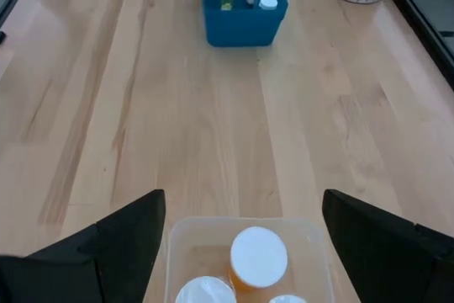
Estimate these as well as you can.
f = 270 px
gripper left of the round white cap at [258, 248]? -> Yes
To be placed on the blue bin at [243, 26], does the round white cap at [258, 248] have to go down or up in the frame? -> up
If the round white cap at [258, 248] is the reference, is the blue bin at [243, 26] farther from the camera or closer? -> farther
